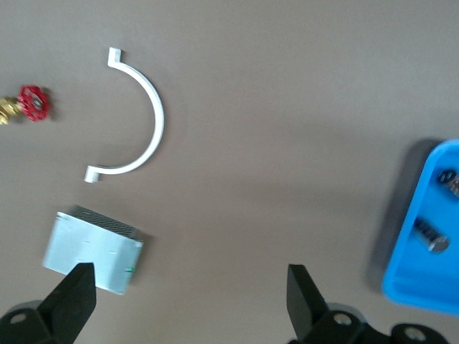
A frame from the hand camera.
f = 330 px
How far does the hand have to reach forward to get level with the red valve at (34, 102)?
approximately 29.3 cm

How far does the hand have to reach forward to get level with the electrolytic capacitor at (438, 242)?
approximately 28.8 cm

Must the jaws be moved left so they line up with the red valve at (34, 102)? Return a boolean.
true

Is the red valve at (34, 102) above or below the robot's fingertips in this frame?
above

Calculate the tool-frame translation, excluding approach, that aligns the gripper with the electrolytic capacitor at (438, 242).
right 33.1 cm and down 8.3 cm

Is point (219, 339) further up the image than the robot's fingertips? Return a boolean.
false

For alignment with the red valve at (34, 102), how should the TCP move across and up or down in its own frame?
left 23.5 cm and up 11.4 cm

